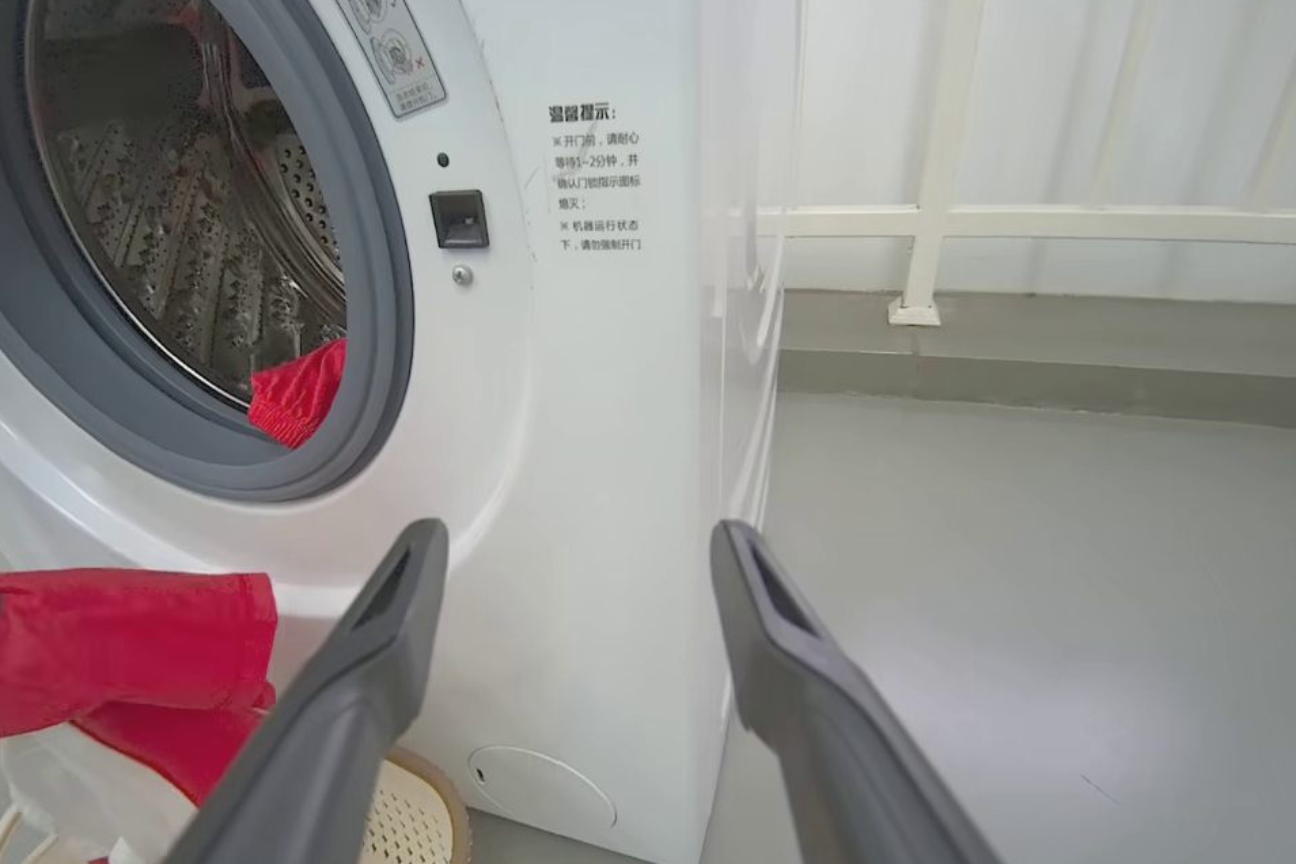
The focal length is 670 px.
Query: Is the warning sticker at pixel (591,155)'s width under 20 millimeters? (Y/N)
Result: N.
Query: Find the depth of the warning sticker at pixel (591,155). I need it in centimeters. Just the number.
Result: 21.0
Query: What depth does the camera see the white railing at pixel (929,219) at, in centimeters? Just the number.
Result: 89.5
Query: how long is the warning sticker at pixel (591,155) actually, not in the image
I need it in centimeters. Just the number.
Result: 4.6
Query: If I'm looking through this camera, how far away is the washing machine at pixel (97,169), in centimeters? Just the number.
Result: 47.7
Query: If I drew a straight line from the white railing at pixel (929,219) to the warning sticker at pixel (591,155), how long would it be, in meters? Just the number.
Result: 0.872
